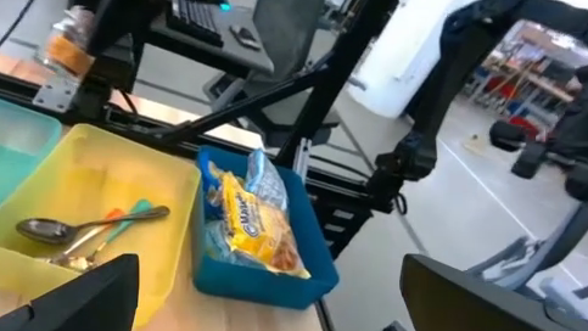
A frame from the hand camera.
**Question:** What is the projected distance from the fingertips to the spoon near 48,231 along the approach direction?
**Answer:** 297 mm

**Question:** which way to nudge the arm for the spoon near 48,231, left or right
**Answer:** Left

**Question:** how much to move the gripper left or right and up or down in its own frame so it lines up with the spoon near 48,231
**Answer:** 219 mm left, then 124 mm down

